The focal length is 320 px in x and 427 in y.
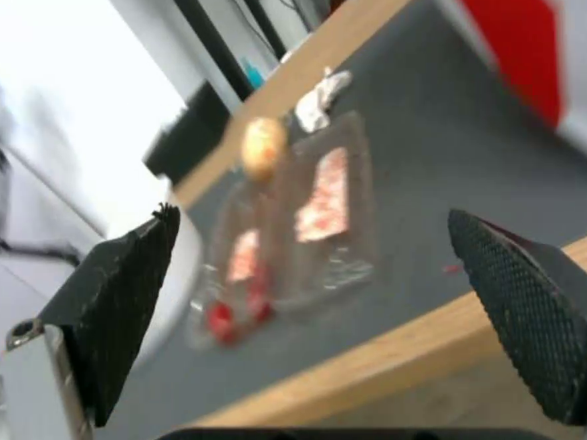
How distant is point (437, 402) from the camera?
20.6cm

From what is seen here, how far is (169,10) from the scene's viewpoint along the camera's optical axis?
37.27 inches

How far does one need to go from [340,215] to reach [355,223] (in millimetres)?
17

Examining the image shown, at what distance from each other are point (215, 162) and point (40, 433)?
0.71 meters

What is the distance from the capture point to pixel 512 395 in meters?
0.18

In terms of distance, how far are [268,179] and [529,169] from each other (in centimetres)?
32.4

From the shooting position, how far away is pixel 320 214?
332mm

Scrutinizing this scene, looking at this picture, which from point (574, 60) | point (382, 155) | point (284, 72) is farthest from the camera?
point (284, 72)

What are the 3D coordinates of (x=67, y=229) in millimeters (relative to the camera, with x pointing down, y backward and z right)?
(24, -1069, -761)

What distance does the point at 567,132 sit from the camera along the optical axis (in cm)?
19.4

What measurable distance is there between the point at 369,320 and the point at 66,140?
102.7 cm

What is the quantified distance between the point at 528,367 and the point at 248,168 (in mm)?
424

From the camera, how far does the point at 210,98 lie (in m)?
0.82

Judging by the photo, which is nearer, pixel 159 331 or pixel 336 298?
pixel 336 298

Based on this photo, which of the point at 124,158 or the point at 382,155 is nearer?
the point at 382,155

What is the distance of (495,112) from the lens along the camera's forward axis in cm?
26.3

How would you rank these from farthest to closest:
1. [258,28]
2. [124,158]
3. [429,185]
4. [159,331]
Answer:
1. [258,28]
2. [124,158]
3. [159,331]
4. [429,185]

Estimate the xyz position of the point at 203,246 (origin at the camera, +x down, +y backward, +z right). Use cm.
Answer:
(3.1, -51.2, -14.3)

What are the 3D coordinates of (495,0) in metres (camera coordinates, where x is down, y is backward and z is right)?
(-0.092, -0.179, 0.113)

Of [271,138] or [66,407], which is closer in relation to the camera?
[66,407]

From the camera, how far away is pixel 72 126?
909 millimetres

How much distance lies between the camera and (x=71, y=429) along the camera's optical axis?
6.0 centimetres
